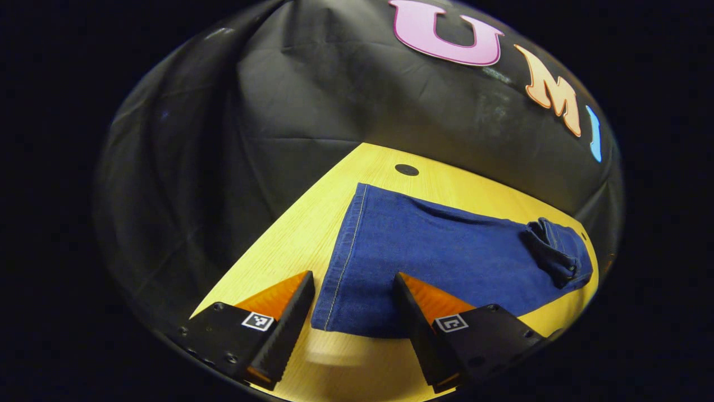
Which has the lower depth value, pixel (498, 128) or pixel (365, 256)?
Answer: That's pixel (365, 256).
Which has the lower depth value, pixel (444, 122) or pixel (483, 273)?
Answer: That's pixel (483, 273).
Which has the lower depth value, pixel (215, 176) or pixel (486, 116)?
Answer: That's pixel (486, 116).
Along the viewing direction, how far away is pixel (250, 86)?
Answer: Estimated at 34.4cm.
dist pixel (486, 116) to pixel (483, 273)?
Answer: Close to 41.6cm.
